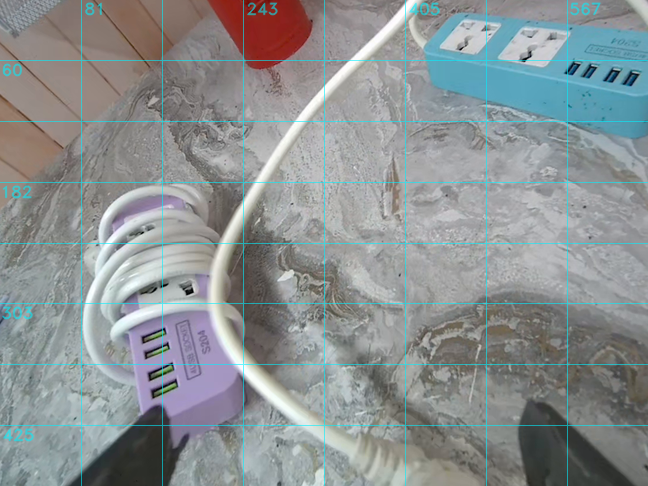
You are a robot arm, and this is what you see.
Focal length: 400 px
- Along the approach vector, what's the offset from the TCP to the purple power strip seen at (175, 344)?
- The purple power strip seen at (175, 344): 10.1 cm.
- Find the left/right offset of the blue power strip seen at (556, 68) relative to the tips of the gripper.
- It comes to 12.7 cm right.
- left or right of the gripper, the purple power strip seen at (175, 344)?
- The purple power strip seen at (175, 344)? left.
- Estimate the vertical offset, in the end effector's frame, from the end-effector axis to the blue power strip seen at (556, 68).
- 4.8 cm up relative to the gripper axis.
